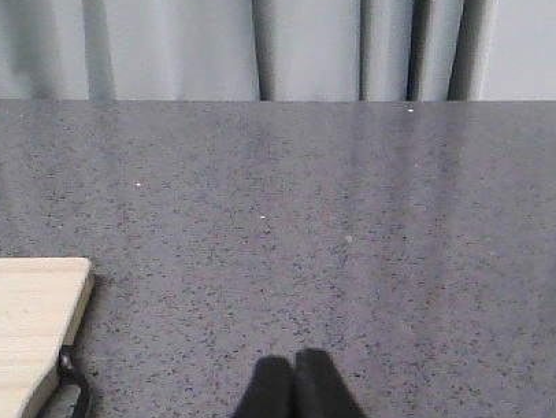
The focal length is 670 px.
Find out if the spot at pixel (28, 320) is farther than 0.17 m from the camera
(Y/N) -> Y
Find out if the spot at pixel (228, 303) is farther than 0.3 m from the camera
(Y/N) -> Y
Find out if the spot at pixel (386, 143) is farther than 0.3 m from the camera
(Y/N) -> Y
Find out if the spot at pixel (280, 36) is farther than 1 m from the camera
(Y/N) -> N
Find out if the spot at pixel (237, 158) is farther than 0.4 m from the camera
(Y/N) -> Y
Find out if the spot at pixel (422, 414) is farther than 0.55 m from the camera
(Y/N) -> N
